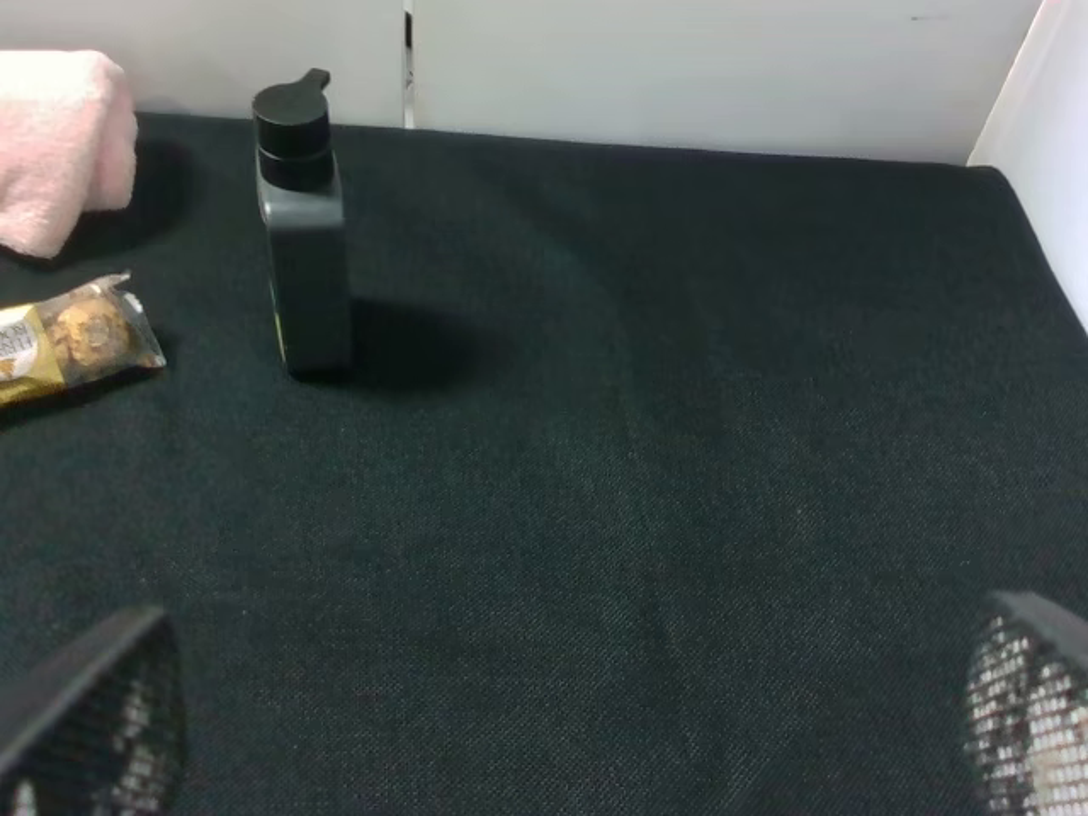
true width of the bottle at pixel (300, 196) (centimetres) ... 3.3
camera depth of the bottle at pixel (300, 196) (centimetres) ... 45.4
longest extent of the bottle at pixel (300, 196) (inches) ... 5.5
